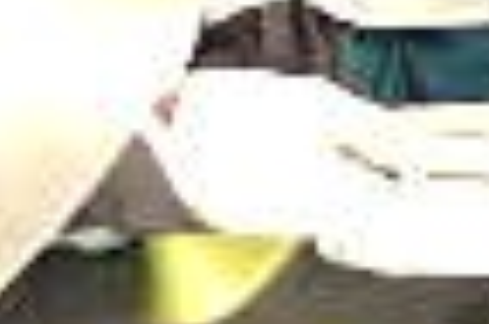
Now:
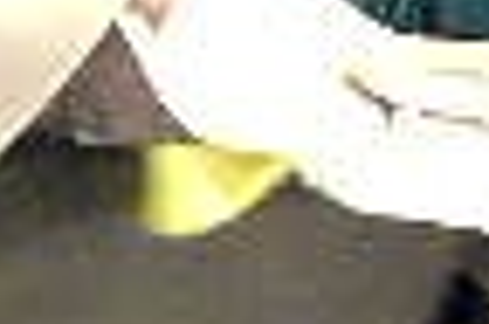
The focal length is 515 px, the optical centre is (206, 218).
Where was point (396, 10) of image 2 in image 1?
[382, 85]
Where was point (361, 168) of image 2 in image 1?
[370, 233]
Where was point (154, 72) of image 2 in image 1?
[167, 162]
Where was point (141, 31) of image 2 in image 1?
[153, 124]
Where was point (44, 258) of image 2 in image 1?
out of view
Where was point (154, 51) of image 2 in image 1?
[166, 142]
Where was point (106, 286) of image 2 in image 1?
out of view
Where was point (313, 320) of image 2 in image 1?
out of view
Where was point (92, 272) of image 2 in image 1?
out of view
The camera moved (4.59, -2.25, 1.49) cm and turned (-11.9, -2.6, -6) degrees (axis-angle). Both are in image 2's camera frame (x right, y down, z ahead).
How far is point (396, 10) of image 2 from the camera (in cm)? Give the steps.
Match in image 1: (382, 85)
Lens distortion: too large to triangulate
Depth by eye ≈ 55.3 cm
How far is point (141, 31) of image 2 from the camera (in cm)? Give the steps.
Match in image 1: (153, 124)
Lens distortion: too large to triangulate
Depth by eye ≈ 51.1 cm
